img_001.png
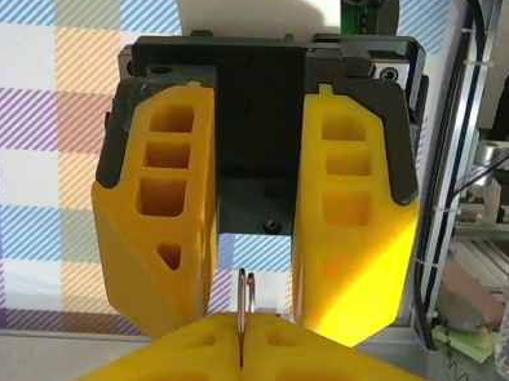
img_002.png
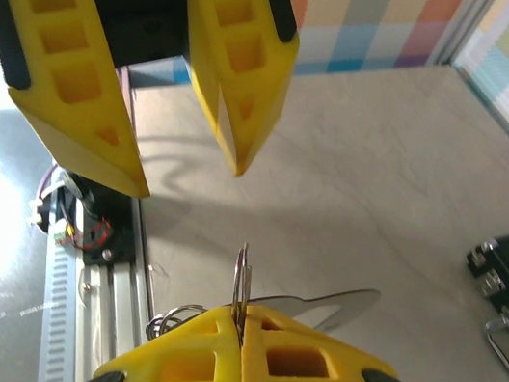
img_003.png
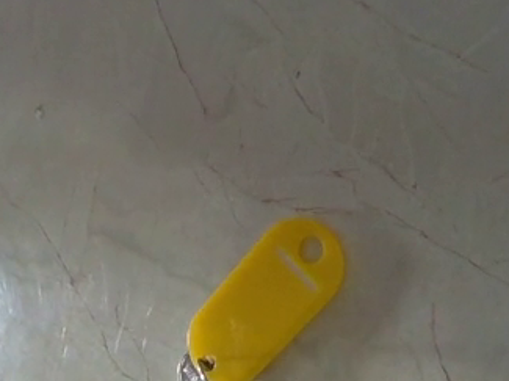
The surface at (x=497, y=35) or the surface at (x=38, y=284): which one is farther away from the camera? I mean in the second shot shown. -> The surface at (x=497, y=35).
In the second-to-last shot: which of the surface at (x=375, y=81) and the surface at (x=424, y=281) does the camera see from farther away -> The surface at (x=375, y=81).
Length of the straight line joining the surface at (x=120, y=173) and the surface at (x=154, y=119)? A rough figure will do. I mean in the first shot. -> The distance is about 0.02 m.
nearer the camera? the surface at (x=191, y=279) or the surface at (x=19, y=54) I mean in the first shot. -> I'd say the surface at (x=191, y=279).
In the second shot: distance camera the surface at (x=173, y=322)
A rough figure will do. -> Roughly 0.48 m.
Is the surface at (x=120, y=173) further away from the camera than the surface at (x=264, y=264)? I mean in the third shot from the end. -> No
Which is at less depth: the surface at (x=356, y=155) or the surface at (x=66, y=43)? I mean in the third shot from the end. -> It looks like the surface at (x=356, y=155) is nearer.
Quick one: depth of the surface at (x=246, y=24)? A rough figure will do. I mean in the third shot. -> The depth is 0.15 m.
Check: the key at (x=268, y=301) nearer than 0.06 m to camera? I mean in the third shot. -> No
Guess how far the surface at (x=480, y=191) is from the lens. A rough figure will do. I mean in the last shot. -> It's about 0.13 m away.
